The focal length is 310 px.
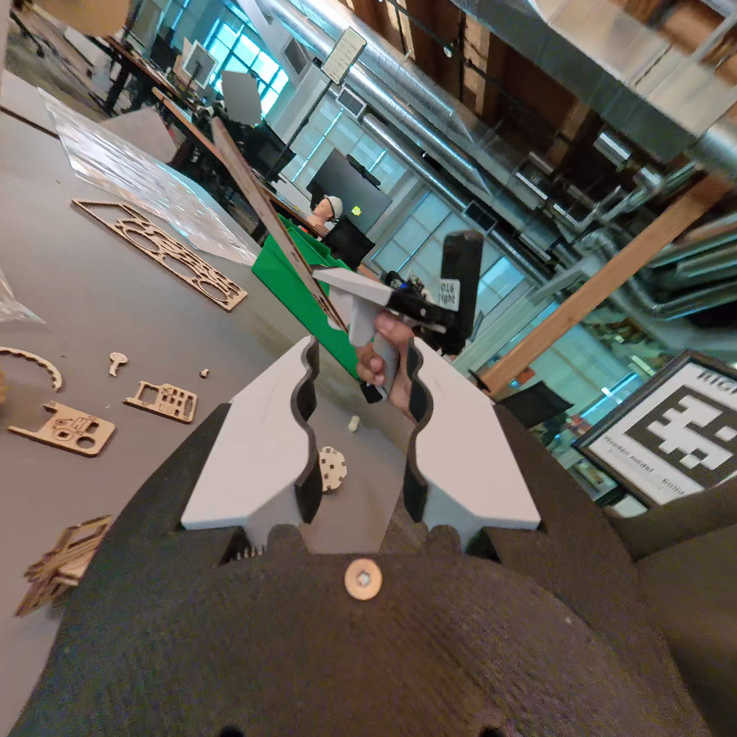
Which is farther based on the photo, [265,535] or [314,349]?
[314,349]

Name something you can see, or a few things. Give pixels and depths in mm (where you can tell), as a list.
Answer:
- sheet (271, 223): 231 mm
- small round wooden disc (333, 468): 238 mm
- green bin (295, 287)

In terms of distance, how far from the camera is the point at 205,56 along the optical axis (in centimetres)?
313.5

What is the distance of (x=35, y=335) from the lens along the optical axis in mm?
171

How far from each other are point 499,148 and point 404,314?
16.474ft

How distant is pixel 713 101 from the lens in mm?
1761

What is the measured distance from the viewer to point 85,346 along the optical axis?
0.618ft

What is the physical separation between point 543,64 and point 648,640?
3267 mm

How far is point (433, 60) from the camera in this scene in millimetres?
4346

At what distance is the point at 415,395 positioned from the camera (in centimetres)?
10.7

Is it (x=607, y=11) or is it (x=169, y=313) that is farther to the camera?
(x=607, y=11)

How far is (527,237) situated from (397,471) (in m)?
5.519

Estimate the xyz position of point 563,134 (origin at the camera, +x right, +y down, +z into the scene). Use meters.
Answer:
(2.097, -2.515, 3.329)

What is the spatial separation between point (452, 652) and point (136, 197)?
0.551 meters

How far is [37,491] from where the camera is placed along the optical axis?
0.408 ft

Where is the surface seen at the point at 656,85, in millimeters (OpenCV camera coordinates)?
(1696, -1667, 1823)

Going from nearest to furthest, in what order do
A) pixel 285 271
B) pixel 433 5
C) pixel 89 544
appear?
pixel 89 544 < pixel 285 271 < pixel 433 5

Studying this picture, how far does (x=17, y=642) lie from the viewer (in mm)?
95
